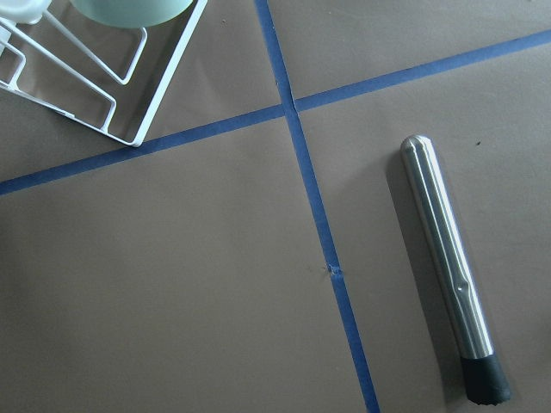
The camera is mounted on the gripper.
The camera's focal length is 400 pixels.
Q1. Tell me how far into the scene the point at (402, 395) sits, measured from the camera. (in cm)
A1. 31.8cm

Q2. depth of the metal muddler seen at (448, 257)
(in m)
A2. 0.299m

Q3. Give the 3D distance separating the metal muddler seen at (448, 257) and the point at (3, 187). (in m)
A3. 0.347m

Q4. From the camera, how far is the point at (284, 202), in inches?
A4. 12.4in

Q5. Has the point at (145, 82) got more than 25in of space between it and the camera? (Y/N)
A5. N

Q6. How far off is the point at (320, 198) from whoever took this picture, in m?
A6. 0.315m

